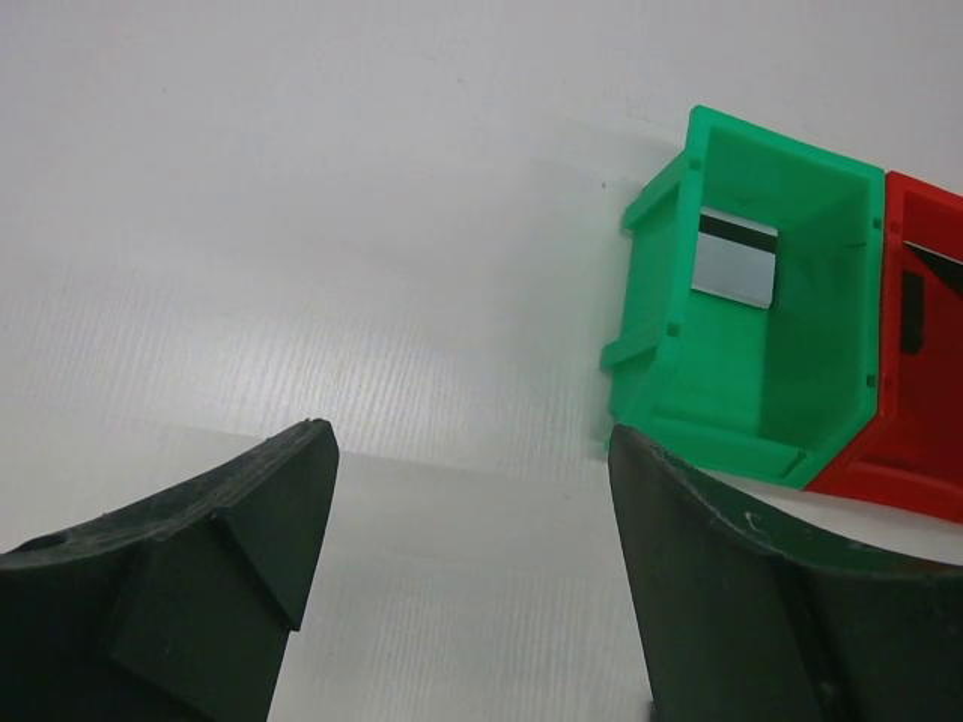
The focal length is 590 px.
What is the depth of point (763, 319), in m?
0.37
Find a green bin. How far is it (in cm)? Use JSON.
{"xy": [757, 391], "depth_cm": 36.3}
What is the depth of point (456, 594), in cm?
30.8
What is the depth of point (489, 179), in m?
0.35
